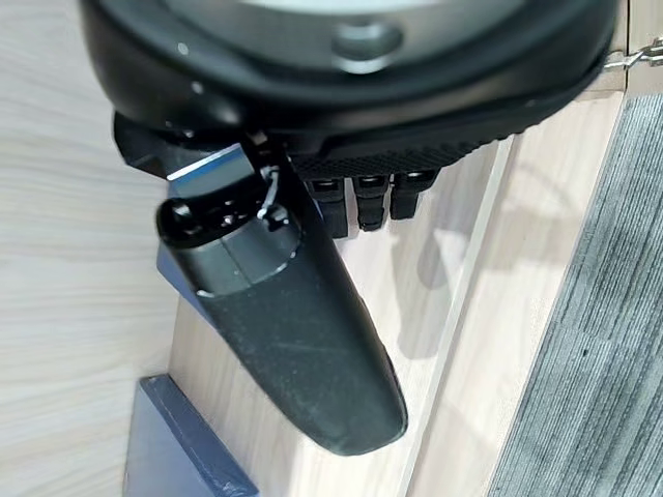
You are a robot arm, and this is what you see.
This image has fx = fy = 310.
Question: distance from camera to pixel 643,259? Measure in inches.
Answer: 21.2 inches

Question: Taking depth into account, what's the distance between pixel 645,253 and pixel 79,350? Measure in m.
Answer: 0.831 metres

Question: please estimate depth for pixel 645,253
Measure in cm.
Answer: 53.7 centimetres

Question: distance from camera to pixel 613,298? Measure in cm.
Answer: 56.2 centimetres

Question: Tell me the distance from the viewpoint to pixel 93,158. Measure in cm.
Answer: 26.7 centimetres

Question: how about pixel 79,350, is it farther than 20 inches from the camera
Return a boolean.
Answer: False

